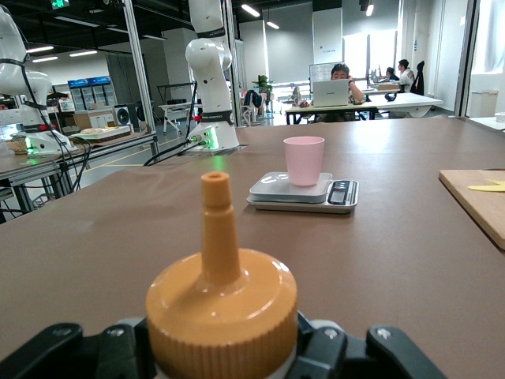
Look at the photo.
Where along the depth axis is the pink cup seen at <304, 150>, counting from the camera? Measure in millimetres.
544 mm.

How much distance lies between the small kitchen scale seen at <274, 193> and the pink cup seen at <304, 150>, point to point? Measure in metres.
0.09 m.

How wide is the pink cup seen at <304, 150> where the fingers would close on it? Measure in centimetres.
7 cm.

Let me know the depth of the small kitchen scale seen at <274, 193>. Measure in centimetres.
56 cm.

